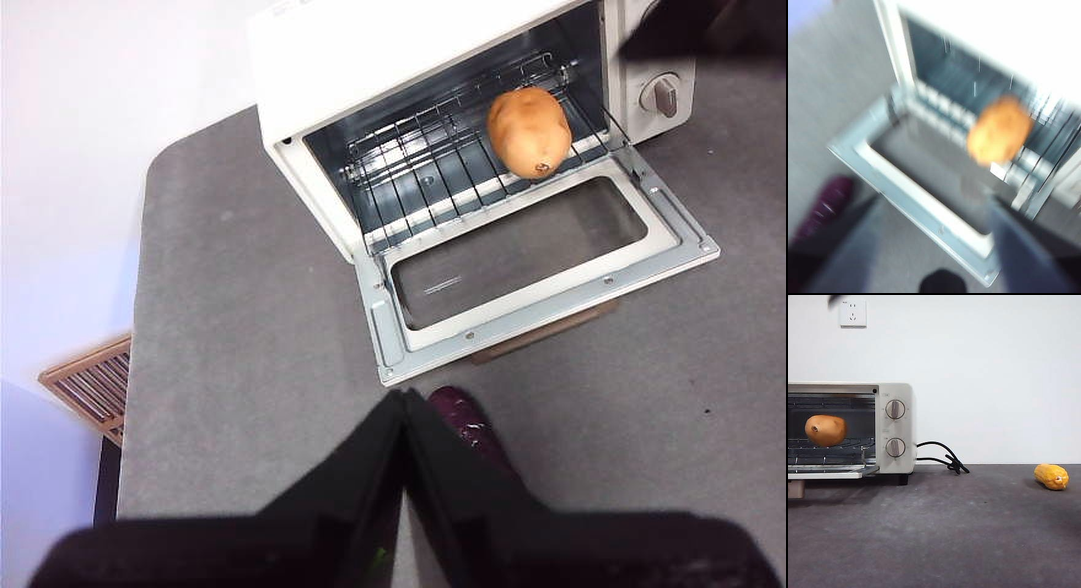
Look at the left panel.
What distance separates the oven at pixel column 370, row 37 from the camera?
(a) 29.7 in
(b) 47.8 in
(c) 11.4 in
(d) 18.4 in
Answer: (d) 18.4 in
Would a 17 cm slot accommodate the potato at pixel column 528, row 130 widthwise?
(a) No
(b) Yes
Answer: (b) Yes
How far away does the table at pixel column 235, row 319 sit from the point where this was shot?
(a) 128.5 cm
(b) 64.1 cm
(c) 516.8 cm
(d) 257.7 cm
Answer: (b) 64.1 cm
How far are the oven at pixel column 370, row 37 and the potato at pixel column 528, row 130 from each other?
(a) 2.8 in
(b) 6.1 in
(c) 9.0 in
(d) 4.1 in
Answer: (b) 6.1 in
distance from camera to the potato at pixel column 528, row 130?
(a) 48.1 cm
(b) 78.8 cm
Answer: (a) 48.1 cm
